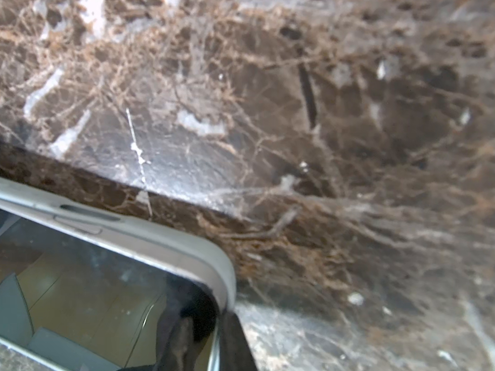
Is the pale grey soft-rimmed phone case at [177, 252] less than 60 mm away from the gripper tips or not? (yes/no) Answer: Yes.
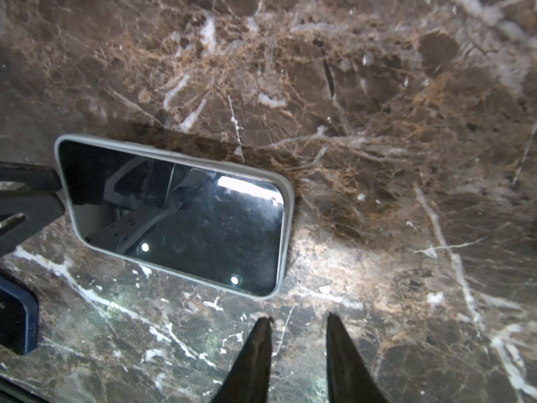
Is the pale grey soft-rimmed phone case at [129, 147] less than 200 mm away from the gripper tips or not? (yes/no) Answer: Yes.
